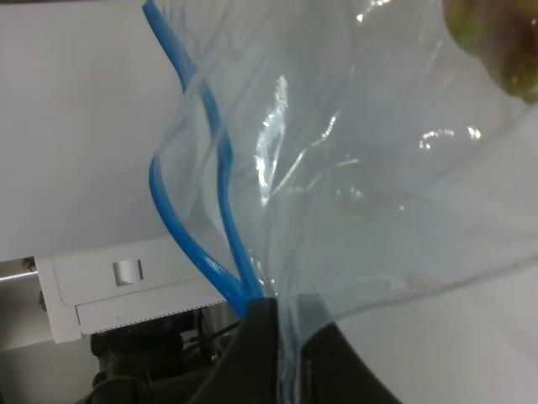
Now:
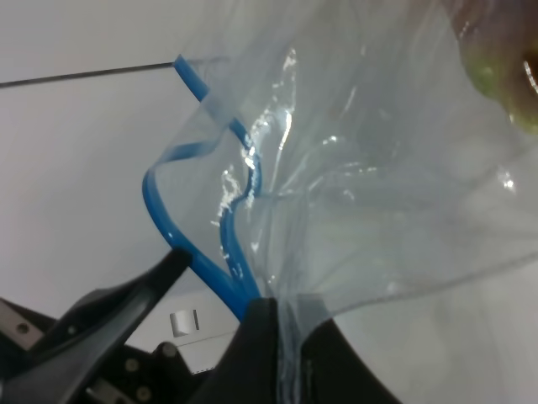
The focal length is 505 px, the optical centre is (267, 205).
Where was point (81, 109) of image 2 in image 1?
[18, 38]
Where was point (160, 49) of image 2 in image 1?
out of view
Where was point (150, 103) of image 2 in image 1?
[95, 36]
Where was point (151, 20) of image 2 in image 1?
out of view
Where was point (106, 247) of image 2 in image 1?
[44, 190]
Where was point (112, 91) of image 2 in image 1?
[53, 20]
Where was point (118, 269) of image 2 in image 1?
[58, 214]
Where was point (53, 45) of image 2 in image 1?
out of view
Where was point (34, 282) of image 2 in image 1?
out of view
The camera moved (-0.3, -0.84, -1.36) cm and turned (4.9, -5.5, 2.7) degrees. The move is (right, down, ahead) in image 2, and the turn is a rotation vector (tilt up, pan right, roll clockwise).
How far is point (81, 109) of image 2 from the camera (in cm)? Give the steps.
In image 1: (18, 38)
Lens distortion: small
Without the rotation = (18, 38) rotated by (-4.9, 5.5, -2.7) degrees = (74, 100)
Shift in y = 100 - 109 = -9 px, too small to triangulate
Estimated depth ≈ 75.2 cm
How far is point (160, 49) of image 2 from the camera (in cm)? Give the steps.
In image 1: out of view, so can't triangulate
Estimated depth ≈ 72.8 cm
